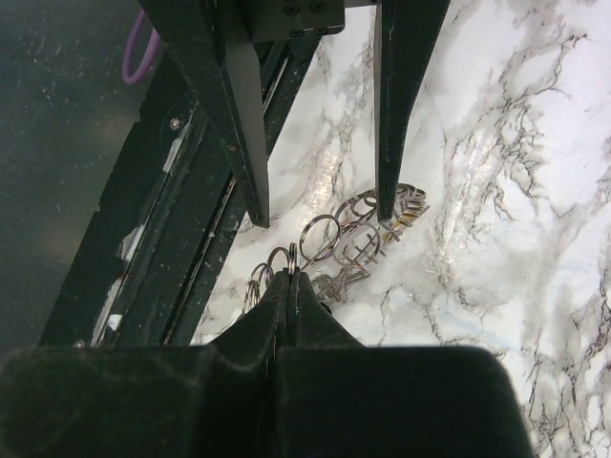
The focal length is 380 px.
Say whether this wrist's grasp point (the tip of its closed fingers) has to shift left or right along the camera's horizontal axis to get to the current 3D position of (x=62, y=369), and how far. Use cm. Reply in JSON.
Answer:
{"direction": "left", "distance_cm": 1.6}

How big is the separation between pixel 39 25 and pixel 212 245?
0.349m

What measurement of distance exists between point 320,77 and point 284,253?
0.171 meters

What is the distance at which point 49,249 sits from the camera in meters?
0.389

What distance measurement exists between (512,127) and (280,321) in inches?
11.97

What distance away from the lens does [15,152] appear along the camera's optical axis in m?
0.416

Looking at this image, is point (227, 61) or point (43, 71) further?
point (43, 71)

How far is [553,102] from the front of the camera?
1.020 ft

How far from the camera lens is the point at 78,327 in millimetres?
368

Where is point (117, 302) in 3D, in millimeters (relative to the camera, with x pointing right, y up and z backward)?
(-187, -71, -366)

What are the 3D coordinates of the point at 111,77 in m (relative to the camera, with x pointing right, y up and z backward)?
(-0.215, 0.167, -0.405)

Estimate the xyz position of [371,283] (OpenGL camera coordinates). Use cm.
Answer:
(5.4, -4.5, -32.0)

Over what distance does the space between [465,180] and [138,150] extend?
317mm

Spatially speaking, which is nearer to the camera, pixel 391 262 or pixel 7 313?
pixel 391 262

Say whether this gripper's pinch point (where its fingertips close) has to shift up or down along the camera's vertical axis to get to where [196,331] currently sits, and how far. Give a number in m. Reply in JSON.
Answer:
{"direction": "down", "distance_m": 0.073}

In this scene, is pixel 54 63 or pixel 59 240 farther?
pixel 54 63

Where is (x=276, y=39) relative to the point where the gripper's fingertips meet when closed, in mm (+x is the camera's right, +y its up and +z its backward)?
(-7, 100, -7)

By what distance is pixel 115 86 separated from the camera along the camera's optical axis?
402mm

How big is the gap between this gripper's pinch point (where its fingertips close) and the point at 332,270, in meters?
0.182

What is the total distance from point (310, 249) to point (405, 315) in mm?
98

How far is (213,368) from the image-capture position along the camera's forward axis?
1.60 inches

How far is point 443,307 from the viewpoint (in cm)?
30.5

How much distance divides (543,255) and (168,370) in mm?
330

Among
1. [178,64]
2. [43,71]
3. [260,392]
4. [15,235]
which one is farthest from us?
[43,71]

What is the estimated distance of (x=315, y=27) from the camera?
149mm

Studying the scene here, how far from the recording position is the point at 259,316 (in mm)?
99

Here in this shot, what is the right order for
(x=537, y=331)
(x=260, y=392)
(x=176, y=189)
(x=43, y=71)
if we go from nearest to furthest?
(x=260, y=392) → (x=537, y=331) → (x=176, y=189) → (x=43, y=71)
